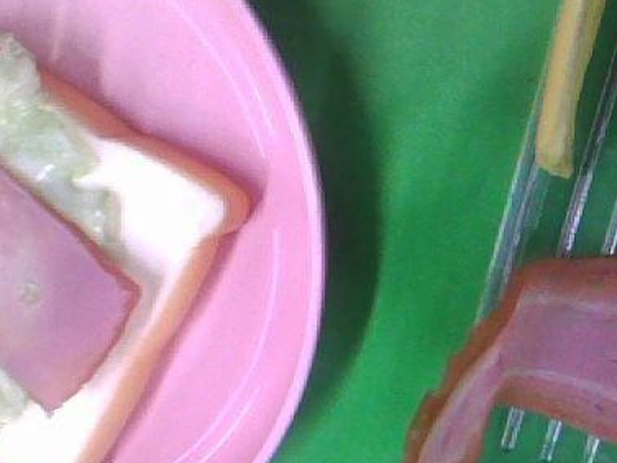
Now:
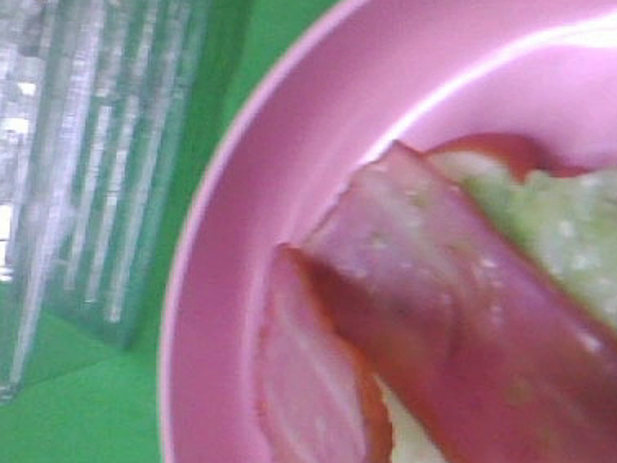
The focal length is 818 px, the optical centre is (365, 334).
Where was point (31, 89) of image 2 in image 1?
out of view
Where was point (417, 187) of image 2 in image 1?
out of view
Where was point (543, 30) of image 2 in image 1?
out of view
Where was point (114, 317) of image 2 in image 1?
out of view
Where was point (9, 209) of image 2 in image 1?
out of view
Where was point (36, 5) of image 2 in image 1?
out of view
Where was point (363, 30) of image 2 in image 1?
out of view
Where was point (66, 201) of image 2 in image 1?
out of view
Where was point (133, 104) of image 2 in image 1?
out of view
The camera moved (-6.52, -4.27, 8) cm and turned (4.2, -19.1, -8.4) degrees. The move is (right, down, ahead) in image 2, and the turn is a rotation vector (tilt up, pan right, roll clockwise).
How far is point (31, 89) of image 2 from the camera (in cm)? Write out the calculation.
Match in image 1: out of view, so can't triangulate
Depth ≈ 27.7 cm
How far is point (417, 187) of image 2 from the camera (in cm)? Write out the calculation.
Match in image 1: out of view, so can't triangulate
Depth ≈ 17.5 cm
